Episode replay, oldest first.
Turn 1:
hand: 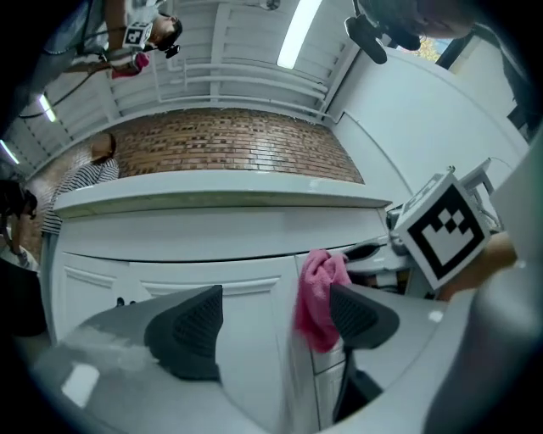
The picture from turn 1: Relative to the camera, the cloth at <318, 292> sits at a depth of 5.0 in.
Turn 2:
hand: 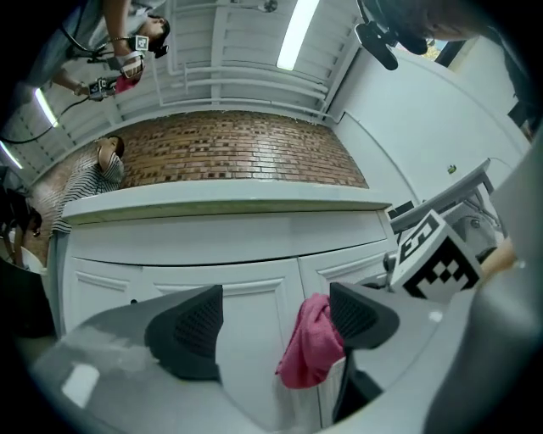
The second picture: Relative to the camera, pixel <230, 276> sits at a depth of 7.7 in.
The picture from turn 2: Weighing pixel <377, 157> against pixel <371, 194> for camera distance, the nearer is pixel <371, 194>.
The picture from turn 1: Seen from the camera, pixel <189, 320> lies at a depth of 1.8 in.
